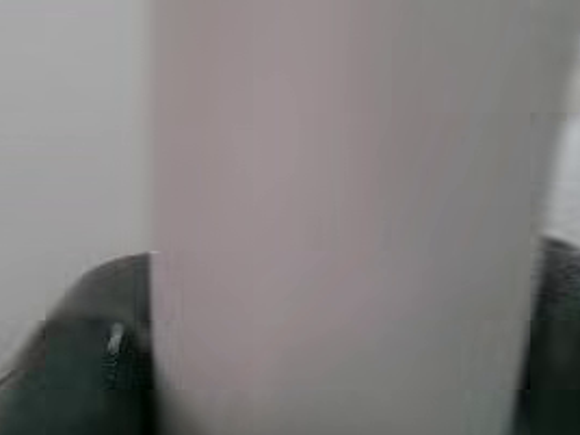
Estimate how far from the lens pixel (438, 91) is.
I'd estimate 2.4 inches.
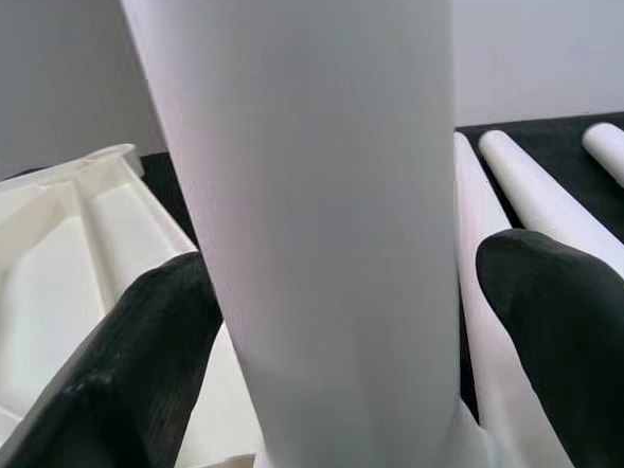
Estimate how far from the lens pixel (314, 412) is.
I'd estimate 2.7 inches.
